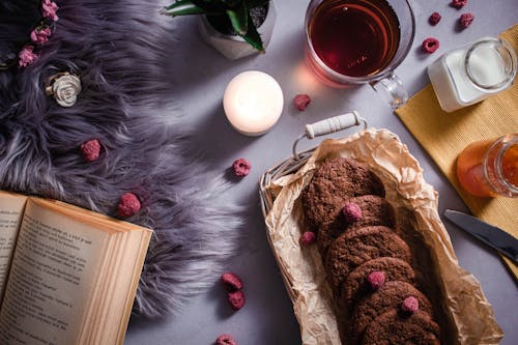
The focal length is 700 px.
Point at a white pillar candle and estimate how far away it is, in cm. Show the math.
Position in the image: (253, 103)
Opposite edges: (251, 135), (255, 70)
Apparent size = √((255 − 251)² + (135 − 70)²) = 65 px
True size ≈ 6.2 cm
Distance from the camera = focal length × true size ÷ apparent size = 700 × 6.2 ÷ 65 = 66.8 cm
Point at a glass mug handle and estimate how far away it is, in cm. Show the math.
Position in the image: (391, 90)
Opposite edges: (376, 80), (405, 102)
Apparent size = √((405 − 376)² + (102 − 80)²) = 36 px
True size ≈ 3.4 cm
Distance from the camera = focal length × true size ÷ apparent size = 700 × 3.4 ÷ 36 = 66.1 cm
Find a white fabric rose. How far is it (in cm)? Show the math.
Position in the image: (66, 89)
Opposite edges: (62, 106), (69, 74)
Apparent size = √((69 − 62)² + (106 − 74)²) = 33 px
True size ≈ 3.1 cm
Distance from the camera = focal length × true size ÷ apparent size = 700 × 3.1 ÷ 33 = 65.8 cm
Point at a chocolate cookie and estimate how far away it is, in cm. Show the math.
Position in the image: (362, 252)
Opposite edges: (325, 267), (398, 236)
Apparent size = √((398 − 325)² + (267 − 236)²) = 79 px
True size ≈ 7.2 cm
Distance from the camera = focal length × true size ÷ apparent size = 700 × 7.2 ÷ 79 = 63.8 cm
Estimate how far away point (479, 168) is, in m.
0.669
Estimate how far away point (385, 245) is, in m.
0.638
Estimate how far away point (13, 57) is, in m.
0.647
